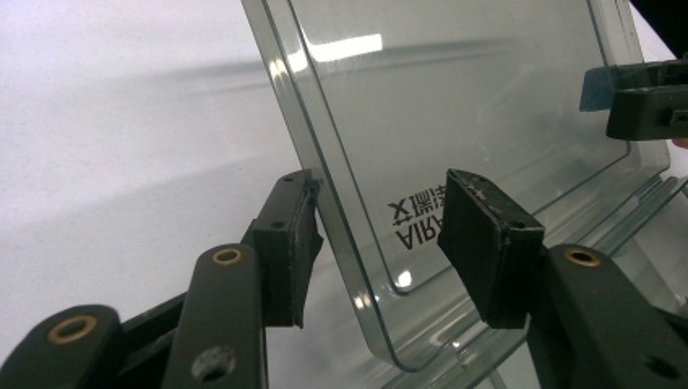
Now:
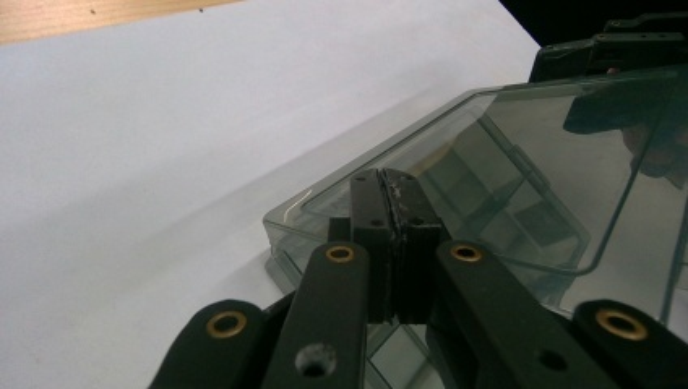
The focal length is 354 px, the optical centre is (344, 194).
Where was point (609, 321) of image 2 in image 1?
on the gripper
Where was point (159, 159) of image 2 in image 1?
[237, 186]
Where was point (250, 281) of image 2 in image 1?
out of view
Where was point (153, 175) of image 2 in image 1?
[223, 210]
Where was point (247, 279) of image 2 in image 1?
out of view
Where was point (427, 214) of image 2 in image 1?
on the gripper
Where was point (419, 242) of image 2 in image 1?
on the gripper
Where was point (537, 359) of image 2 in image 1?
on the gripper
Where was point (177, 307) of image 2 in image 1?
out of view
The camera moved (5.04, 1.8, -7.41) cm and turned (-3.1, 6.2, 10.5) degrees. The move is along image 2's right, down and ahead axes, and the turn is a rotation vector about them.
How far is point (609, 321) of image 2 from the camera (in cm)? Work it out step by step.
Match in image 1: it moves with the camera, so can't triangulate
Depth by eye ≈ 5.7 cm
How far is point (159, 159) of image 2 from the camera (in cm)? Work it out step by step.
Match in image 1: (237, 186)
Lens distortion: small
With the camera's turn undone = (237, 186) rotated by (3.1, -6.2, -10.5) degrees = (192, 190)
Disparity in x = 192 - 159 = 33 px
Pixels from centre = 192 - 344 = -152 px
Depth = (focal length · move right - pixels from centre · move ahead) / disparity = (354 · 5.04 - (-152) · (-7.41)) / 33 = (1784.16 - 1126.32) / 33 = 657.84 / 33 = 19.9 cm
